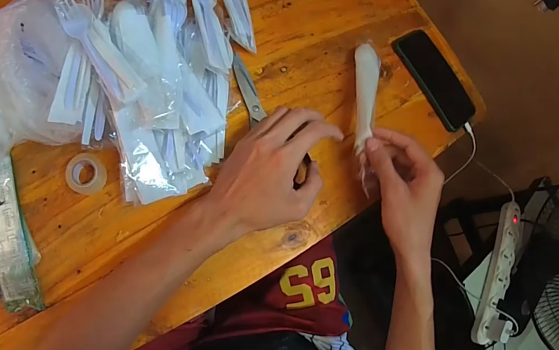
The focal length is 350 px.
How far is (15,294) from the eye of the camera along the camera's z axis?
288 mm

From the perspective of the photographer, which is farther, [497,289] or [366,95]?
[497,289]

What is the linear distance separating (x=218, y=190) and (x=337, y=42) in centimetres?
26.8

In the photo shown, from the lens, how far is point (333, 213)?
40.5 centimetres

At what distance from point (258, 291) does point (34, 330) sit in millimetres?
342

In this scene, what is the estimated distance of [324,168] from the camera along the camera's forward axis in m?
0.411

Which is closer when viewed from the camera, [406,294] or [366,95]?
[406,294]

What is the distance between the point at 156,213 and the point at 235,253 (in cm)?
9.5

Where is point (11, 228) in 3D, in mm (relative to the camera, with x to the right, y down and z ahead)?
(-297, 58, 298)

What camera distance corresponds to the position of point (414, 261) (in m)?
0.339

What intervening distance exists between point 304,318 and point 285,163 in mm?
297

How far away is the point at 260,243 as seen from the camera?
37.5 cm

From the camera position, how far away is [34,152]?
33.2cm

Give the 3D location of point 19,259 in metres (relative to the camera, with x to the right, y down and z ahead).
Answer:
(-0.285, 0.093, 0.296)

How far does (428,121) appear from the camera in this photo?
466 mm

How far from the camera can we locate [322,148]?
0.411m

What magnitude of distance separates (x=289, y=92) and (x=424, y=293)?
28.3 cm

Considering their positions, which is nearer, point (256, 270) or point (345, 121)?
point (256, 270)

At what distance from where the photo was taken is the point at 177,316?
0.339 metres

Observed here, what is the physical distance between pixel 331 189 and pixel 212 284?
175mm

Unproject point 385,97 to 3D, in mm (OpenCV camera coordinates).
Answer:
(147, -107, 456)

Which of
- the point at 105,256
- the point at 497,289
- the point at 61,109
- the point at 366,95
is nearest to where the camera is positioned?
the point at 61,109

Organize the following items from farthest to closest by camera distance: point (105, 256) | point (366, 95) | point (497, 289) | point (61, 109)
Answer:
point (497, 289), point (366, 95), point (105, 256), point (61, 109)
